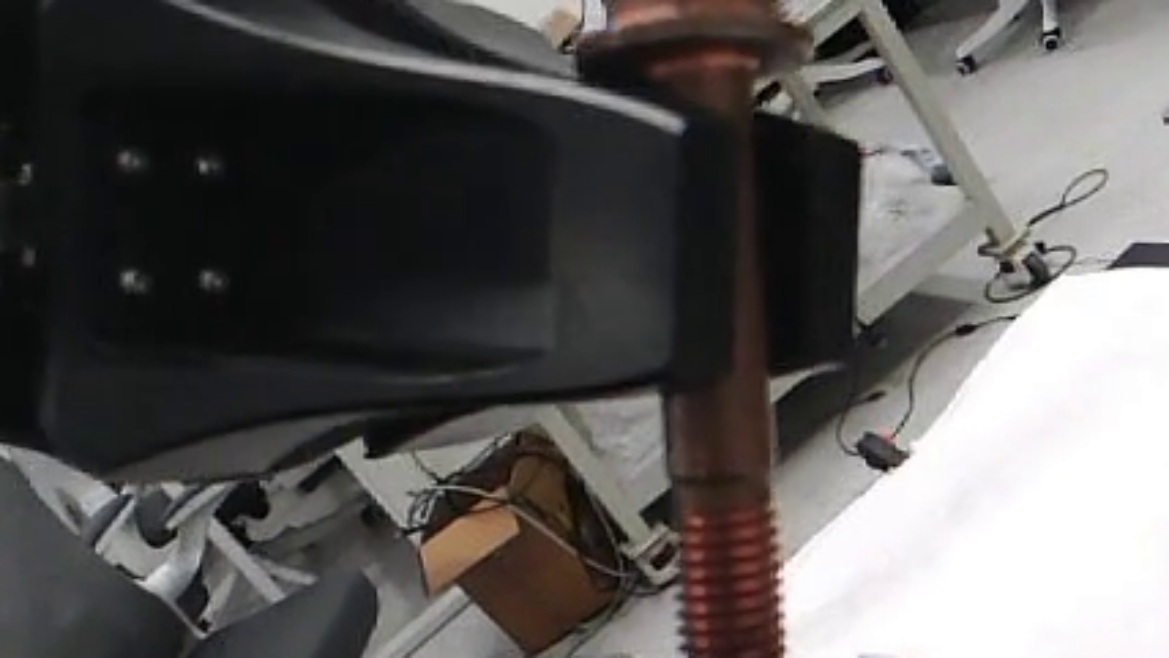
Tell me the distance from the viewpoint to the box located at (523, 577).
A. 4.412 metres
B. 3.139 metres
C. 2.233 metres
C.
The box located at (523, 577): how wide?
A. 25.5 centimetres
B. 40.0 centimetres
A.
